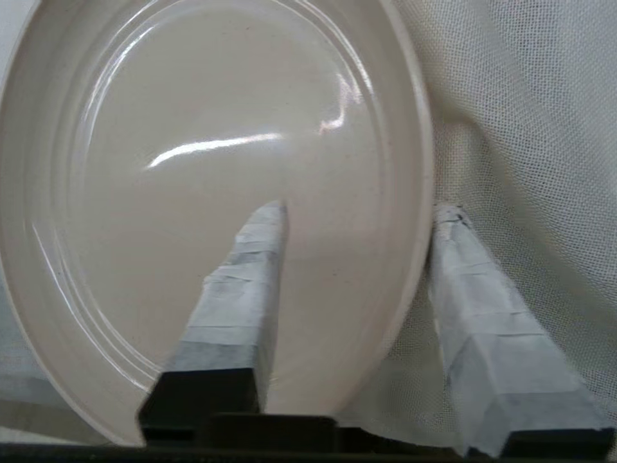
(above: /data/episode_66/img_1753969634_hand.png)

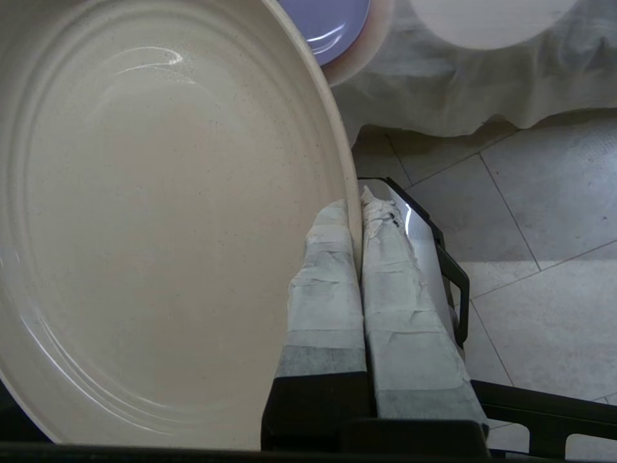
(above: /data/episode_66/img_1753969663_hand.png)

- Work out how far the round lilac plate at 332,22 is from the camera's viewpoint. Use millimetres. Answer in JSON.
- {"answer_mm": 627}
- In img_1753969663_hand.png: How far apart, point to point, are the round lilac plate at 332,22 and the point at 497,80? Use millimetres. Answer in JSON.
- {"answer_mm": 260}
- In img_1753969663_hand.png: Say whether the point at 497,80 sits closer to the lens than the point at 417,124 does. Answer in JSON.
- {"answer": true}
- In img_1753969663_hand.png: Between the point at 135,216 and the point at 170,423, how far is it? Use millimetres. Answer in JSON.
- {"answer_mm": 92}
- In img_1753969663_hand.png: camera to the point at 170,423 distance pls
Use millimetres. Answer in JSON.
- {"answer_mm": 185}
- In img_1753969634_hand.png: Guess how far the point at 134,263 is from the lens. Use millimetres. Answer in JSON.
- {"answer_mm": 189}
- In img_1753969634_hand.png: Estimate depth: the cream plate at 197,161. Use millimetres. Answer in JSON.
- {"answer_mm": 175}
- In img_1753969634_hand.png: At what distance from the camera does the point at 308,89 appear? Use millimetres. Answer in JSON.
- {"answer_mm": 154}
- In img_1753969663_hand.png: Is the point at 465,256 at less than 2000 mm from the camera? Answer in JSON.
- {"answer": true}
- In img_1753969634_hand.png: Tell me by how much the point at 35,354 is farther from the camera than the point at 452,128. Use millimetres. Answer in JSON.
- {"answer_mm": 62}
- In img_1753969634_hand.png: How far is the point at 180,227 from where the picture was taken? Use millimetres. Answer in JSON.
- {"answer_mm": 180}
